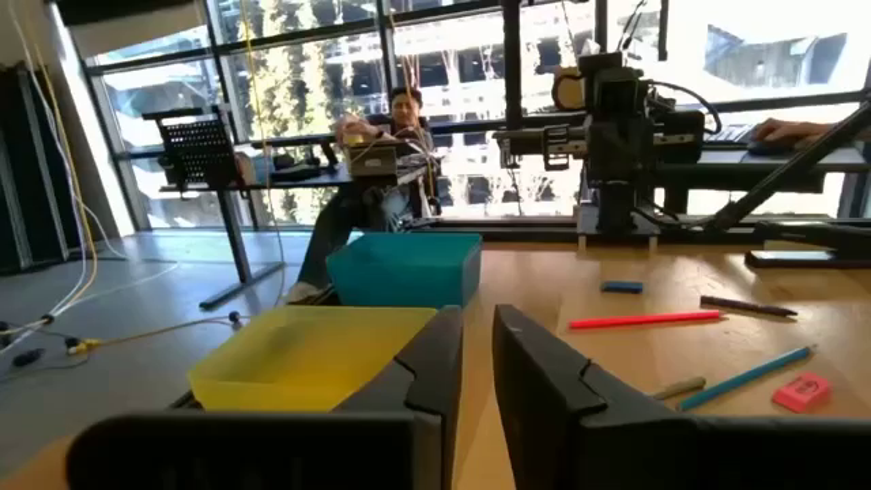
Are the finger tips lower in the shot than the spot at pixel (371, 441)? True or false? False.
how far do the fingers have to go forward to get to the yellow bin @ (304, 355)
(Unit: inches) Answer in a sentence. For the fingertips to be even with the yellow bin @ (304, 355), the arm must advance 11.5 in.
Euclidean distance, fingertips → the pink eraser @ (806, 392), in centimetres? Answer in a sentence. The distance from the fingertips to the pink eraser @ (806, 392) is 38.2 cm.
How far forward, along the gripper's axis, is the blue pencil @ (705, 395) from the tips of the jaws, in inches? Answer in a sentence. In the gripper's forward direction, the gap from the tips to the blue pencil @ (705, 395) measures 8.0 in.
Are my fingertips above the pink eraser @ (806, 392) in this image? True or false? True.
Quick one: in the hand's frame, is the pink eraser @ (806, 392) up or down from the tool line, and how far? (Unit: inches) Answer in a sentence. The TCP, moving up or down in gripper coordinates to center on the pink eraser @ (806, 392), needs to go 6.7 in down.
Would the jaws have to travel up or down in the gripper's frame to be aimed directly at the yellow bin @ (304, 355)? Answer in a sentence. For pointing at the yellow bin @ (304, 355), the required vertical shift in gripper coordinates is down.
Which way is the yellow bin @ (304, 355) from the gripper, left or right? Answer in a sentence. To bring the tool in line with the yellow bin @ (304, 355), nudge it left.
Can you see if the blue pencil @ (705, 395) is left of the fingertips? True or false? false
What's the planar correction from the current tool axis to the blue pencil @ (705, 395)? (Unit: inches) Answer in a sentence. The sideways and vertical offset from the gripper's axis to the blue pencil @ (705, 395) is 8.3 in right and 7.2 in down.
